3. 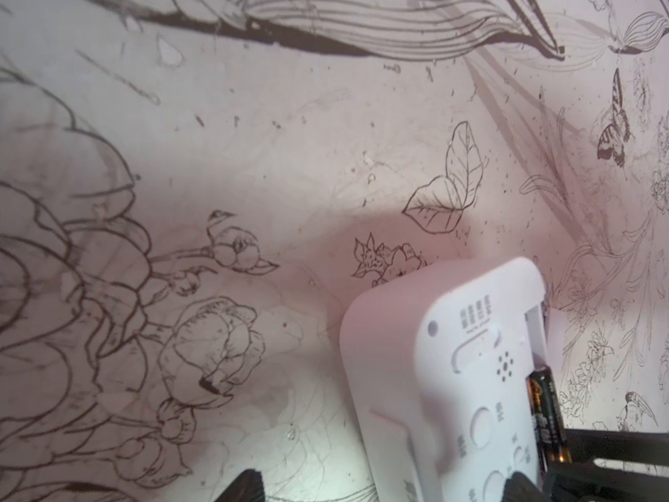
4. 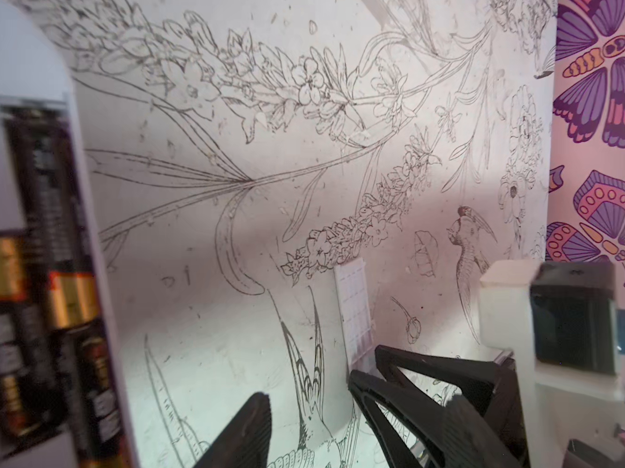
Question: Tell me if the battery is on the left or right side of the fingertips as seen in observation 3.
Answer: Right.

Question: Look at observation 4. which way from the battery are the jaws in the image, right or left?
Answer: Right.

